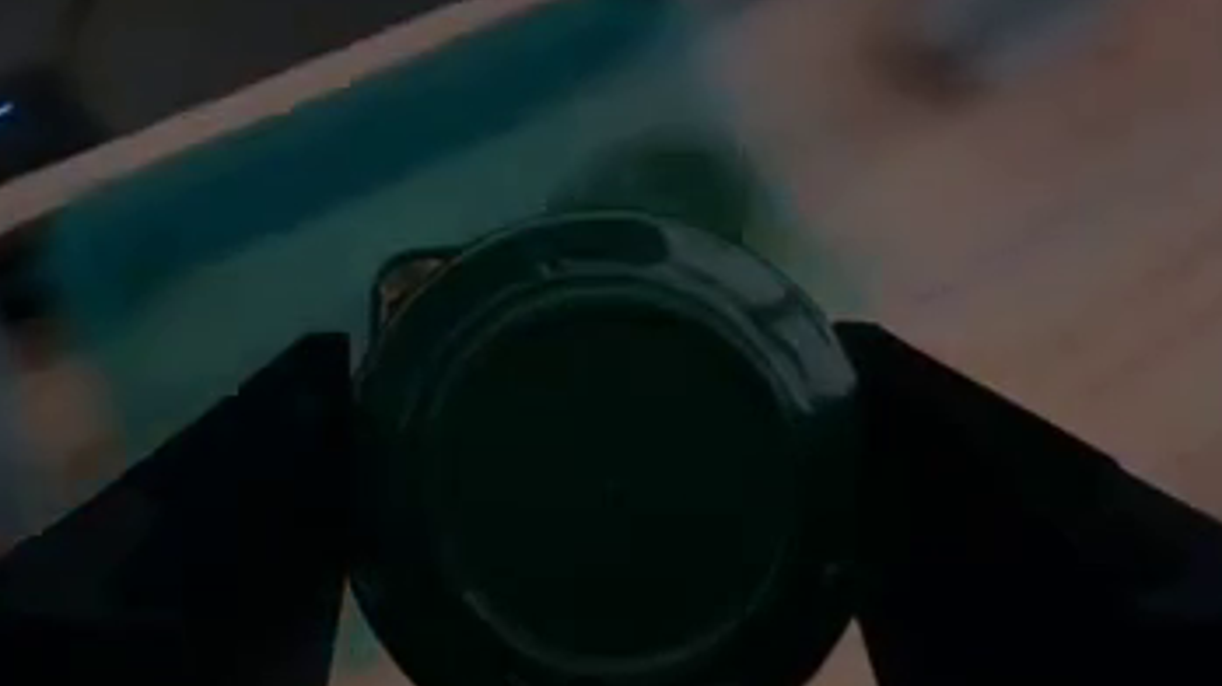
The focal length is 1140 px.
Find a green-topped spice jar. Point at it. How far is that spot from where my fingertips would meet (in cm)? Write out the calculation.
Where the fingertips would meet: pixel (575, 394), depth ~ 11.0 cm
Green-topped spice jar: pixel (607, 474), depth ~ 9.2 cm
Forward = object depth - fingertip depth = 9.2 - 11.0 = -1.8 cm
Right of the fingertips ~ 0.1 cm
Down from the fingertips ~ 0.4 cm
Straight-line distance = sqrt(forward**2 + right**2 + down**2) = sqrt((-1.8)**2 + 0.1**2 + 0.4**2) = 1.8 cm
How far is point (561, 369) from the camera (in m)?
0.09
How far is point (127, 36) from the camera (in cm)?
133.7
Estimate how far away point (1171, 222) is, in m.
0.43
